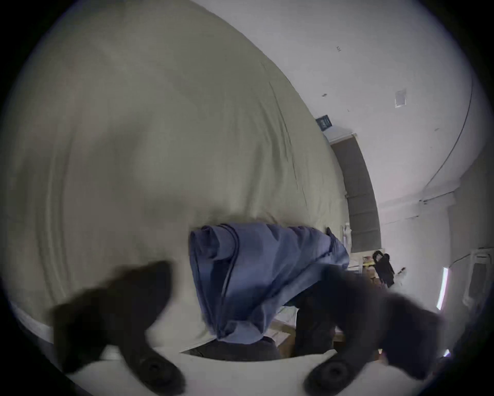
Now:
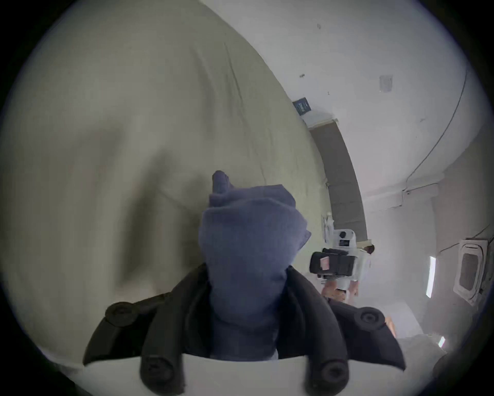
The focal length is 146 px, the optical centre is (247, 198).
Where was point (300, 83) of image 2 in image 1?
[323, 102]
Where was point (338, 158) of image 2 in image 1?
[357, 173]
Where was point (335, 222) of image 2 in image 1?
[352, 231]
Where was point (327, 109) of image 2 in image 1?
[347, 125]
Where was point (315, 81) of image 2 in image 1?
[335, 98]
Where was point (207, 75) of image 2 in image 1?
[261, 108]
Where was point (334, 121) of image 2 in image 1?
[353, 135]
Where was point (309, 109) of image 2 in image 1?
[330, 125]
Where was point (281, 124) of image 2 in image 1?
[309, 144]
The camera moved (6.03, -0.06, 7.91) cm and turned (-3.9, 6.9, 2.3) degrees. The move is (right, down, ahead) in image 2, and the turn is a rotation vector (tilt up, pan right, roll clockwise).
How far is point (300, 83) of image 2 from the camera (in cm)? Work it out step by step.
Same point in image 1: (323, 102)
Lens distortion: too large to triangulate
Depth by eye ≈ 87.7 cm
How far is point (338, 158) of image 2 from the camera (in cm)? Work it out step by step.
Same point in image 1: (357, 173)
Lens distortion: too large to triangulate
Depth by eye ≈ 110.3 cm
